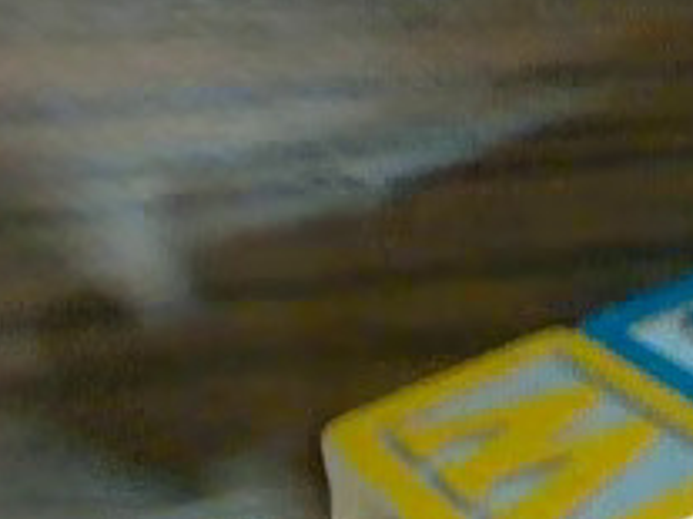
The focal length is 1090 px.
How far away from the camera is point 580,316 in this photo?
0.114 metres

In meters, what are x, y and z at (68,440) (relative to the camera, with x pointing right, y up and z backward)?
(-0.023, -0.015, -0.090)

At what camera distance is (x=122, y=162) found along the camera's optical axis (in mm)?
84

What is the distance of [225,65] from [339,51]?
10 mm

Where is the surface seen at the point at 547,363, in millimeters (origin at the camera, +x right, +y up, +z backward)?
(20, -10, -107)

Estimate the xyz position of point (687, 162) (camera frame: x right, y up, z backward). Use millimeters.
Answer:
(36, 10, -114)

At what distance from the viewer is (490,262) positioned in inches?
4.16

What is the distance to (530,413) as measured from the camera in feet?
0.329

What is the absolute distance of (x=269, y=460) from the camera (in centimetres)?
10.1

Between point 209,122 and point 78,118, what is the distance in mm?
10

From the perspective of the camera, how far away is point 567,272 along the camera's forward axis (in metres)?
0.111

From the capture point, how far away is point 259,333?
0.314 ft

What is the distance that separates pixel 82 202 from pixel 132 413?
1.9 cm

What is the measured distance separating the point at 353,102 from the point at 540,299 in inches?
1.24

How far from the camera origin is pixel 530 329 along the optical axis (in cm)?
11.1

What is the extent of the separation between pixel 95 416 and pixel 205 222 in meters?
0.019

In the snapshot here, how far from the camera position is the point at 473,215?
0.337 ft

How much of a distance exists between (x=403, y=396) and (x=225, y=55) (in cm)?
3.8
